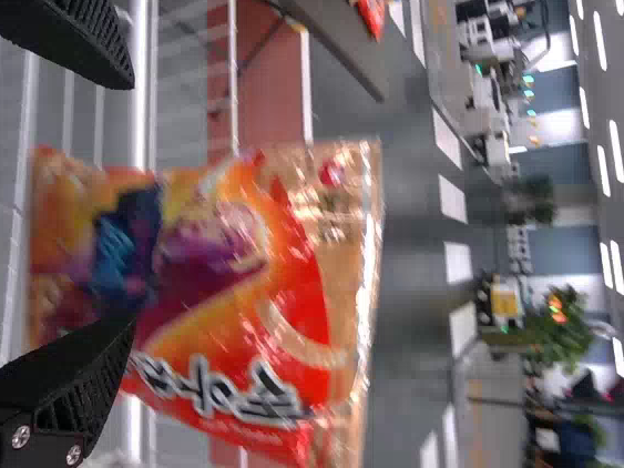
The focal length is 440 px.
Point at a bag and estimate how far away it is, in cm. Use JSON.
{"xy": [242, 260], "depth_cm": 20.3}
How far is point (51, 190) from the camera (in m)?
0.24
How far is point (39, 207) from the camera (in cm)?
24.4
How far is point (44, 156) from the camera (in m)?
0.26
